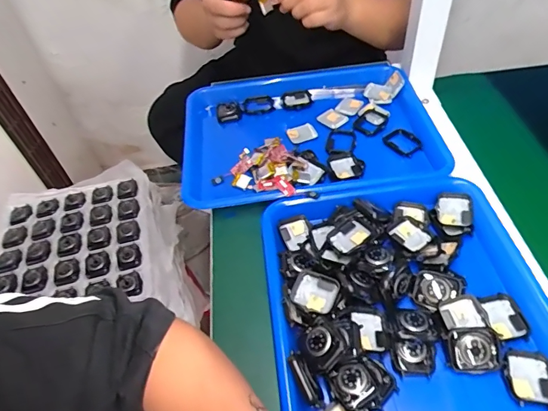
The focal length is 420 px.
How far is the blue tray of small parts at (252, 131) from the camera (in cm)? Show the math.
Endpoints: (181, 191), (450, 153)
Real size ~ 38.8 cm
Size in pixels = sqrt((450 - 181)**2 + (191 - 153)**2) = 272 px
Distance from the camera = focal length * real size / size in pixels = 420 * 38.8 / 272 = 59.9 cm
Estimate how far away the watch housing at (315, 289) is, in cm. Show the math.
Endpoints: (293, 285), (336, 301)
Real size ~ 4.5 cm
Size in pixels = sqrt((336 - 293)**2 + (301 - 285)**2) = 46 px
Distance from the camera = focal length * real size / size in pixels = 420 * 4.5 / 46 = 41.1 cm
